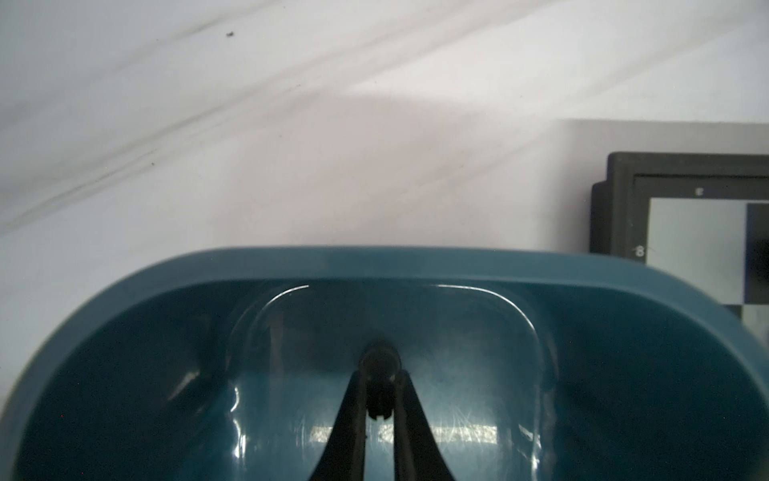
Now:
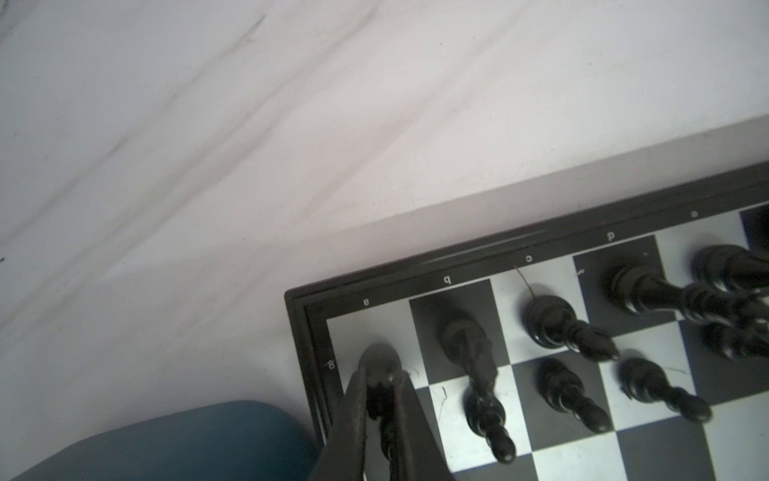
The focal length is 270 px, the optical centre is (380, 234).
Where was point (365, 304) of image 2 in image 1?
[698, 194]
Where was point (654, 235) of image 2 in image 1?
out of view
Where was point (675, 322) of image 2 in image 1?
out of view
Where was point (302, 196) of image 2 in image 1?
[600, 68]
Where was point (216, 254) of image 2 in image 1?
[485, 104]
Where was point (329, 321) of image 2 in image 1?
[653, 201]
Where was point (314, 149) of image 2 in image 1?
[627, 19]
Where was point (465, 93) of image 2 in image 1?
out of view
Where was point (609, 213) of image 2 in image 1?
out of view
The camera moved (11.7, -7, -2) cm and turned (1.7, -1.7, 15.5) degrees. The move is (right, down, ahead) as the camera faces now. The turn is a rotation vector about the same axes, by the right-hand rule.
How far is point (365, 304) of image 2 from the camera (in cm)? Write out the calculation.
Match in image 1: (698, 194)
Lens distortion: small
Without the rotation = (698, 194) rotated by (-1.7, 1.7, -15.5) degrees = (693, 114)
Parallax in x = 693 − 365 = 328 px
Pixels from centre = 693 − 380 = 313 px
Depth = (focal length × move right − pixels from centre × move ahead) ÷ parallax = (270 × 11.7 − 313 × (-2)) ÷ 328 = (3159 − (-626)) ÷ 328 = 3785 ÷ 328 = 11.5 cm
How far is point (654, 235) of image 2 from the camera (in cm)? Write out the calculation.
Match in image 1: out of view, so can't triangulate
Depth by eye ≈ 11.3 cm
